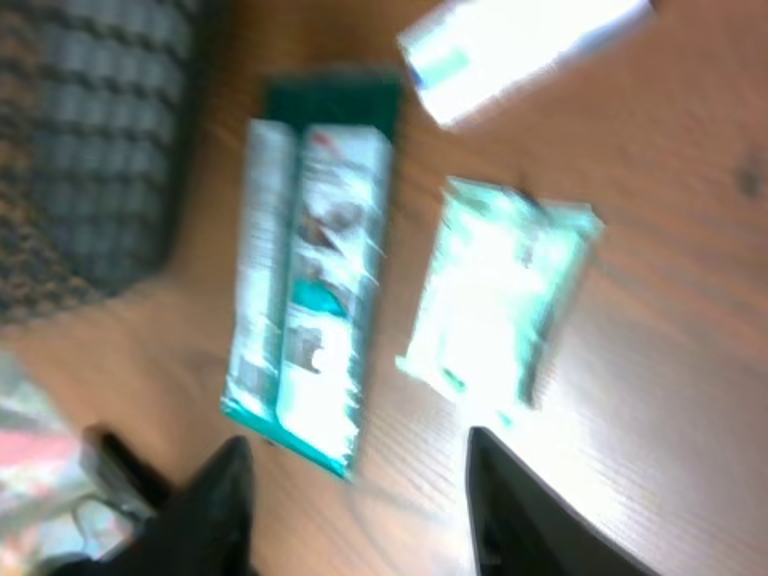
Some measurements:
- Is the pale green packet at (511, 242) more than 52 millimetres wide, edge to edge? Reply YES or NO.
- YES
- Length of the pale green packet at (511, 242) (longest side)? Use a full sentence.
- End to end, the pale green packet at (511, 242) spans about 138 millimetres.
